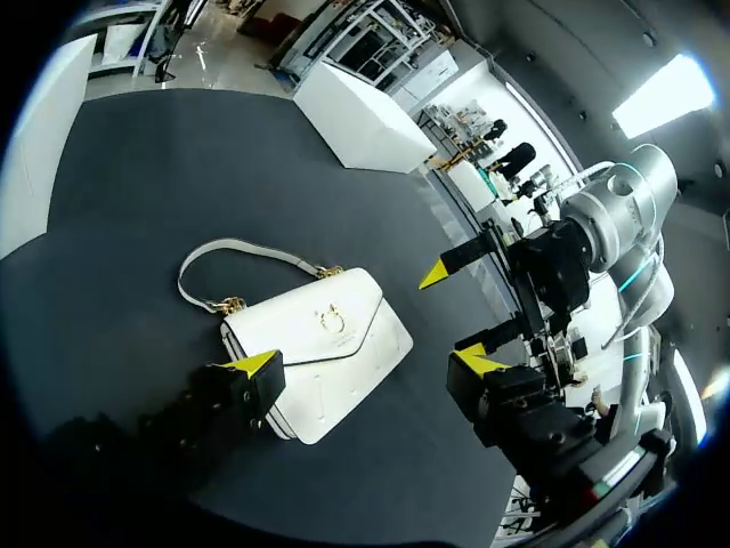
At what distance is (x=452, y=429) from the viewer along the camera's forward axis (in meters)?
0.36

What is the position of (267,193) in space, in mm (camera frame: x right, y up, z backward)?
(-150, 121, -339)

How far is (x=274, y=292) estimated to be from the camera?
27.8 centimetres

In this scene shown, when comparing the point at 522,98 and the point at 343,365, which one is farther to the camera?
the point at 522,98

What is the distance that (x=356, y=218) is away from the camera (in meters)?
0.46

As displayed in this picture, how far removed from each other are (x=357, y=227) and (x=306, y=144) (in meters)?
0.23

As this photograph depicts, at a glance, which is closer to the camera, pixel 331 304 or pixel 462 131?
pixel 331 304

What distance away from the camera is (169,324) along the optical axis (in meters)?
0.18

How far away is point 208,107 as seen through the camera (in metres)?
0.32

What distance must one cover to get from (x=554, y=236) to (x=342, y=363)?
23.6 centimetres

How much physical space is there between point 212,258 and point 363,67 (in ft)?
13.65

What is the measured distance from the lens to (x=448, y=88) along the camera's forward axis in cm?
416.6

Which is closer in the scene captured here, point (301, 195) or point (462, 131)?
point (301, 195)

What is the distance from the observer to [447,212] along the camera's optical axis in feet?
2.98

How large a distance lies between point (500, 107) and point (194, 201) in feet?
20.30

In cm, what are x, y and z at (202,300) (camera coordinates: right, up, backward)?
(-17.0, -3.0, -21.2)

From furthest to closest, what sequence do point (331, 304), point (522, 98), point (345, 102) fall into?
point (522, 98) → point (345, 102) → point (331, 304)

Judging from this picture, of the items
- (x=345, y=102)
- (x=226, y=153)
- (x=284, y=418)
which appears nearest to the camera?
(x=284, y=418)

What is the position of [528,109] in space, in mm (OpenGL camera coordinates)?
(3747, 3716, -3590)

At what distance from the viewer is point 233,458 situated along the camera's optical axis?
0.15 metres

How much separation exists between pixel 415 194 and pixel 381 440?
70.6cm

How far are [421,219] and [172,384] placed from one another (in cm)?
68.6

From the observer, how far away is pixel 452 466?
1.025ft
